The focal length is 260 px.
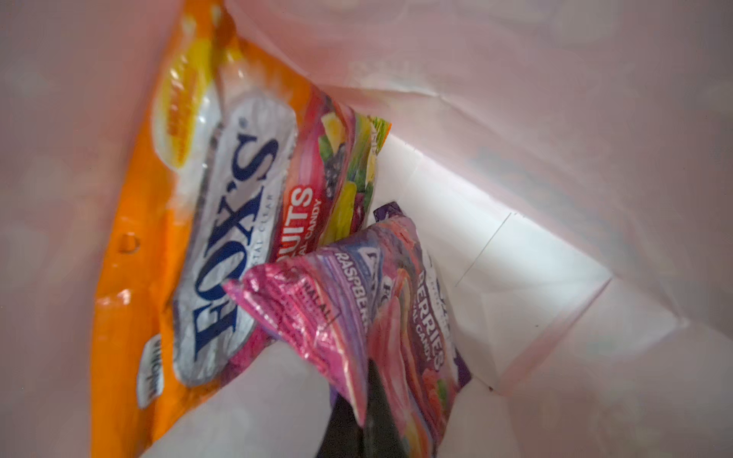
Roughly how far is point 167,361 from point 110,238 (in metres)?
0.04

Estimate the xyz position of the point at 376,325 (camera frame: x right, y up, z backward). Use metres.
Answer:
(0.006, -0.033, -0.093)

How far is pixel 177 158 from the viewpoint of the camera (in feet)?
0.23

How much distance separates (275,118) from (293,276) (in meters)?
0.05

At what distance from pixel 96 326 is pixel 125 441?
0.04 metres

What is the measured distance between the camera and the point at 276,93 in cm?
7.9

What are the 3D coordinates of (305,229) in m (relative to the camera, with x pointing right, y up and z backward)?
(-0.024, -0.001, -0.113)

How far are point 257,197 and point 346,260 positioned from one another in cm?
3.8

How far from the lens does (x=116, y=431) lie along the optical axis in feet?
0.28

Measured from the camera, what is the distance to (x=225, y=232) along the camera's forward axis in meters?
0.09

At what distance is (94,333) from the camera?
7.8cm

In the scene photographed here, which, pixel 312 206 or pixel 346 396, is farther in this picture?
pixel 312 206

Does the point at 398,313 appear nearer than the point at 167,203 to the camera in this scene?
No

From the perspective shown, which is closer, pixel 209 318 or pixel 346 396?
pixel 346 396

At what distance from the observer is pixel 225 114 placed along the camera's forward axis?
0.07 m

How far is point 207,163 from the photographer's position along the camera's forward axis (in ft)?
0.24

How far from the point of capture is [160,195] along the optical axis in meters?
0.07

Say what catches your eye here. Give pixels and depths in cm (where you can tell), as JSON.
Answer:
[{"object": "white-lined bag", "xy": [515, 257]}, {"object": "orange packet", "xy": [222, 222], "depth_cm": 8.5}]
